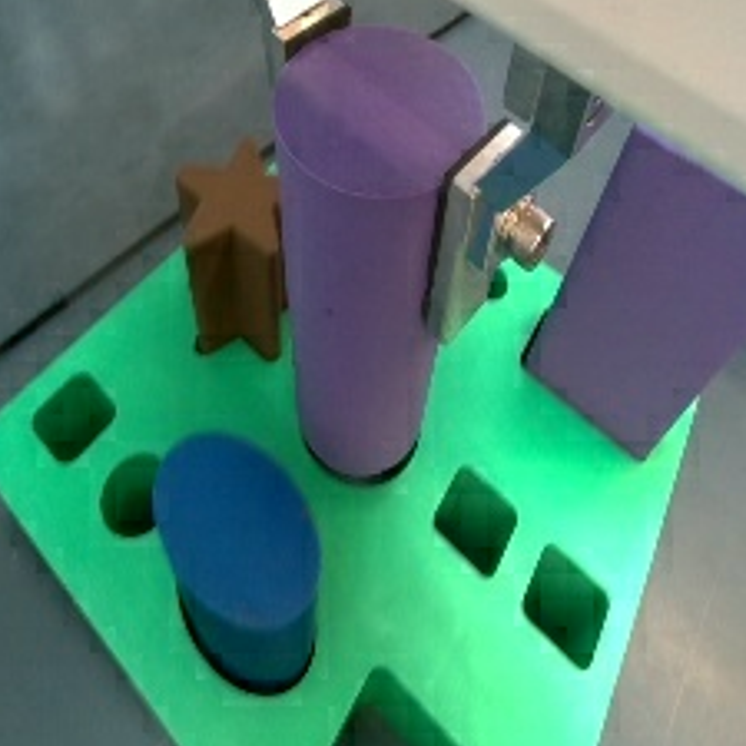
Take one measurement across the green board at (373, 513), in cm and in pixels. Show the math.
Real span ~ 25.5 cm
Endpoints: (9, 500), (662, 524)
Span in the image = sqrt((662 - 9)**2 + (524 - 500)**2) = 653 px
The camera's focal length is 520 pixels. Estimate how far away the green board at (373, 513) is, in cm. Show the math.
Depth = focal length * real span / span in the image = 520 * 25.5 / 653 = 20.3 cm
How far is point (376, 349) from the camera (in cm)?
15.4
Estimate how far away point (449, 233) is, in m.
0.124
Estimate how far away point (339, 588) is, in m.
0.187
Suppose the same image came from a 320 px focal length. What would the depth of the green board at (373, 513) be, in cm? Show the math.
Depth = focal length * real span / span in the image = 320 * 25.5 / 653 = 12.5 cm
